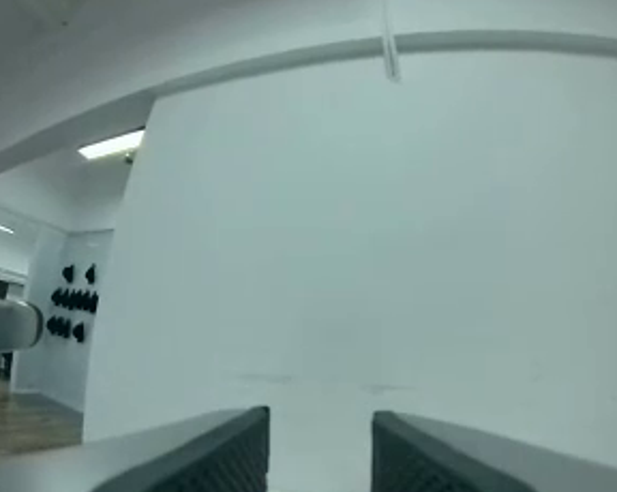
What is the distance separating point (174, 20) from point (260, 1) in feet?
1.797

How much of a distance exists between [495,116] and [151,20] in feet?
6.431

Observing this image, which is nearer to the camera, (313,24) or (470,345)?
(470,345)

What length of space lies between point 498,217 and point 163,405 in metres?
1.090

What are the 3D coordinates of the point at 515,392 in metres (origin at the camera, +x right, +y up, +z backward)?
(0.476, -0.340, -0.624)

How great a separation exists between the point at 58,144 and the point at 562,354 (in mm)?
2612

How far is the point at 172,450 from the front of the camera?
7.0 centimetres

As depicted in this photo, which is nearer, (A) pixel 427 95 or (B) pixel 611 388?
(B) pixel 611 388

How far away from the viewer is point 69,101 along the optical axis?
159.0 centimetres

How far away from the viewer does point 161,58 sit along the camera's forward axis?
1397mm

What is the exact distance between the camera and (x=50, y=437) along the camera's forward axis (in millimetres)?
2285

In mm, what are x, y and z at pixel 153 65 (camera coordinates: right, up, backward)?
(-770, 892, -1399)

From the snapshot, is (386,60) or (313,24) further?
(313,24)

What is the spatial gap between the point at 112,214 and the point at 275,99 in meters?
3.523

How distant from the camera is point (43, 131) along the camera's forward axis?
1.619 meters

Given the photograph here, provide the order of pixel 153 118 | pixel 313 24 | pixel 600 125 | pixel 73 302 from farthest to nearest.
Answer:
pixel 73 302 > pixel 153 118 > pixel 313 24 > pixel 600 125

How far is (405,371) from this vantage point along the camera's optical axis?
0.716 meters

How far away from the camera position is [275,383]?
797 mm

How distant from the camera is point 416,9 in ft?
3.358

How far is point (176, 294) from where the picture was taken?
97.6 cm

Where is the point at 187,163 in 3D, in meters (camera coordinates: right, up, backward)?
(-0.449, 0.306, -1.144)

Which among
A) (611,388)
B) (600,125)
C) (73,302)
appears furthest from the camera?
(73,302)

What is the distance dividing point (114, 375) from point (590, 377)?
137.8cm
